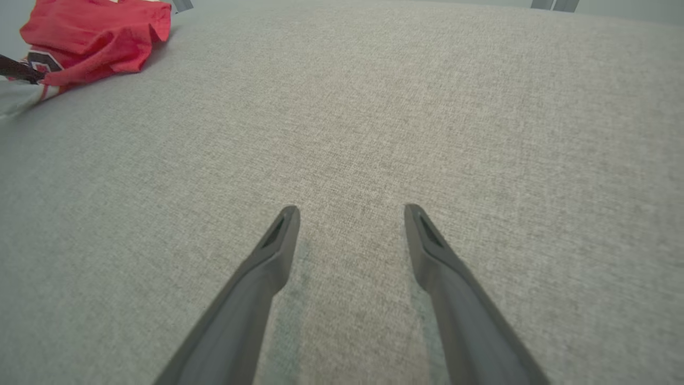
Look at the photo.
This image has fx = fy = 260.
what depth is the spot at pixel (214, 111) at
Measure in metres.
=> I'd estimate 0.195 metres.
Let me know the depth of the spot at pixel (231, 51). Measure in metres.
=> 0.256 metres or so.
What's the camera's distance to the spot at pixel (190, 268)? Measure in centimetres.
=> Somewhere near 12.6 centimetres.
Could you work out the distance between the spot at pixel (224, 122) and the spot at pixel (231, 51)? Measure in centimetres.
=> roughly 11.7 centimetres
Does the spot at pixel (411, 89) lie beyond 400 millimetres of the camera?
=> nope
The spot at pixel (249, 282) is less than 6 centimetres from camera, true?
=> nope
